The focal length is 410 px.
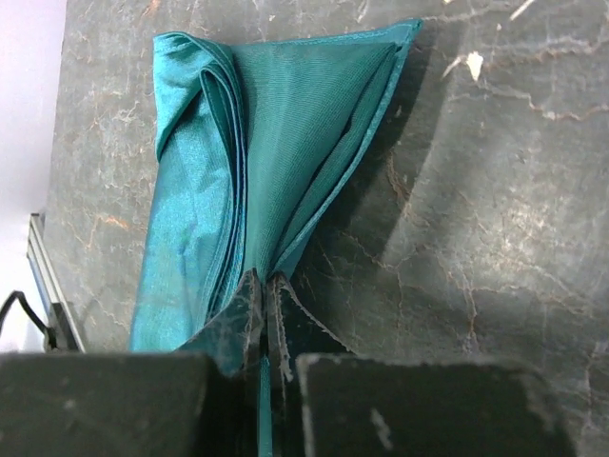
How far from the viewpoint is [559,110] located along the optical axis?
10.9cm

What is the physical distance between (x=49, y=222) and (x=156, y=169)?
33.8 centimetres

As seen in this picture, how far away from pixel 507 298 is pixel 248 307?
0.234ft

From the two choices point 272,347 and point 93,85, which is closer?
point 272,347

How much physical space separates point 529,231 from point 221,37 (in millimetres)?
182

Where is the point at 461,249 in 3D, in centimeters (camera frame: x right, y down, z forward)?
(4.6, 0.6, 12.7)

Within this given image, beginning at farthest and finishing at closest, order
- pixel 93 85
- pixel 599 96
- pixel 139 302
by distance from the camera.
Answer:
pixel 93 85 → pixel 139 302 → pixel 599 96

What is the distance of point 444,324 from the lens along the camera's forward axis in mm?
130

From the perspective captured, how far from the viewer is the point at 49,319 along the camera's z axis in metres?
0.481

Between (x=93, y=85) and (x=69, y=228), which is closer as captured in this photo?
(x=93, y=85)

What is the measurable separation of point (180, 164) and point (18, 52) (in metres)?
0.459

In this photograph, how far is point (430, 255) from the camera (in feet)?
0.439

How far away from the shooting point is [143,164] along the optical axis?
29.7 centimetres

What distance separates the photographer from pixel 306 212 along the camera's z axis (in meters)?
0.143

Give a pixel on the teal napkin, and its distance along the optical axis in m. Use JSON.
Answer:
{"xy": [249, 143], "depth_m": 0.176}

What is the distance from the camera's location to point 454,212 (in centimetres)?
12.8

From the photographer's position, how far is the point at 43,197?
61.0 centimetres

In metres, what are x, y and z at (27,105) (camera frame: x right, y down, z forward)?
(-0.387, -0.173, 0.541)
